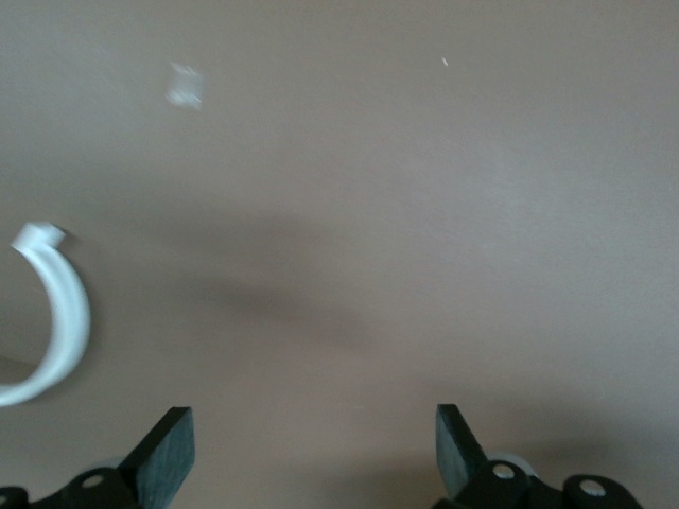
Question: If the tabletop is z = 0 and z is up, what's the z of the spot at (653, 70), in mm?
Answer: Around 0 millimetres.

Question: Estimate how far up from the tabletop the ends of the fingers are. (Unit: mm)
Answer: Around 199 millimetres.

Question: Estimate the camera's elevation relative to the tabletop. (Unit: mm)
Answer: Around 353 millimetres.

